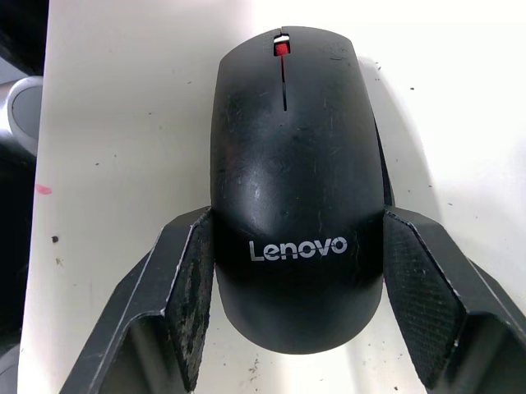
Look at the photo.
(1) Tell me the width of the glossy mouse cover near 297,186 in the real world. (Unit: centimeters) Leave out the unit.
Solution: 5.1
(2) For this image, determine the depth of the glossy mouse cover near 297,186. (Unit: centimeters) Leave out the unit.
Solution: 8.5
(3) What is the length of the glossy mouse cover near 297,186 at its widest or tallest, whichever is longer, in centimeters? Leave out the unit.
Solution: 10.3
